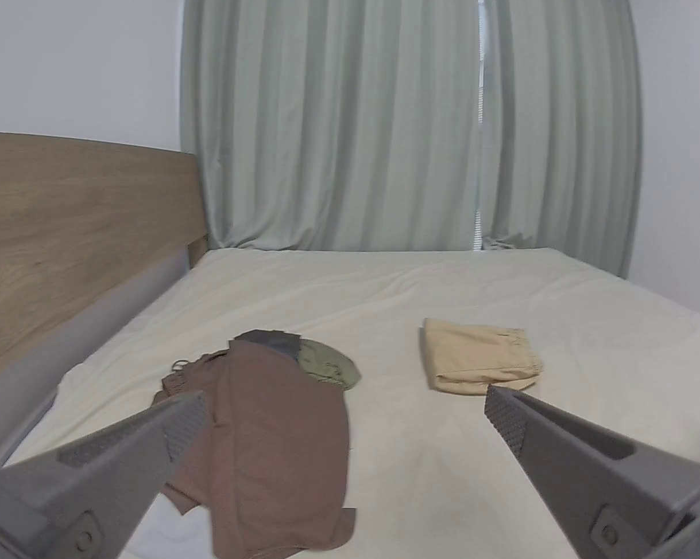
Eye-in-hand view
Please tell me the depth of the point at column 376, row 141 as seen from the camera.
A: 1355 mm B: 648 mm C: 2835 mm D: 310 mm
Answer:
A
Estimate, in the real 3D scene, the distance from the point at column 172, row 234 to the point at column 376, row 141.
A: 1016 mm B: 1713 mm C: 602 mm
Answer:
A
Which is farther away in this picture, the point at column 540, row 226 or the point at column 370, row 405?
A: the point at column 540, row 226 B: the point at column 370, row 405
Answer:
A
